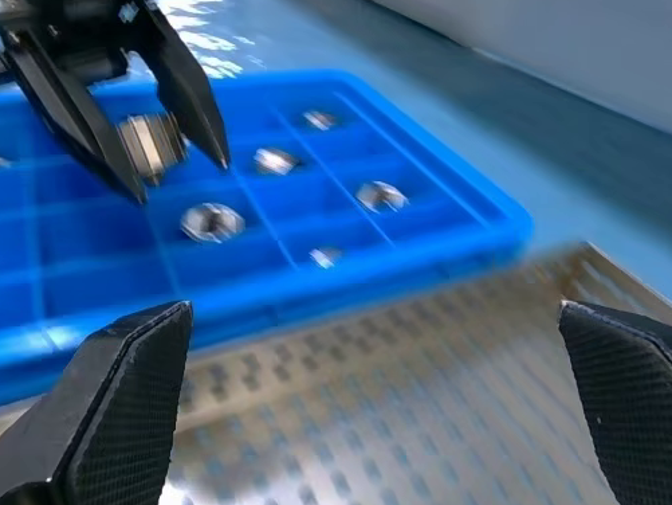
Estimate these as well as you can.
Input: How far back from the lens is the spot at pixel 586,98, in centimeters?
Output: Approximately 60.8 cm.
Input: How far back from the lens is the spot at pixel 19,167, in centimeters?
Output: Approximately 27.1 cm.
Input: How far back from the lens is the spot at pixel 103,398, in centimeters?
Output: Approximately 6.5 cm.
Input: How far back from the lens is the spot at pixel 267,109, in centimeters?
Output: Approximately 38.6 cm.
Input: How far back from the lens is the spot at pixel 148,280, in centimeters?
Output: Approximately 24.0 cm.
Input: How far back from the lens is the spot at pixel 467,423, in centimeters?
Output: Approximately 23.8 cm.
